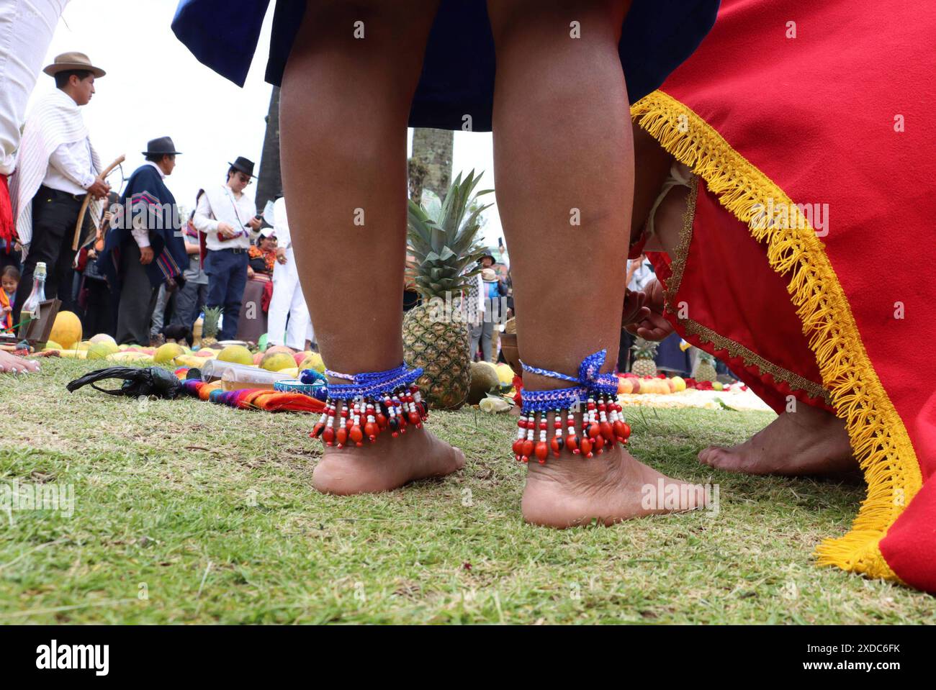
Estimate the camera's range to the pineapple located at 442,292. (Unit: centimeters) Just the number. 143.5
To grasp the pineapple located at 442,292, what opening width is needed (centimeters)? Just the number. 9.9
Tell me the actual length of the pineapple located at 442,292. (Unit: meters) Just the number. 0.350
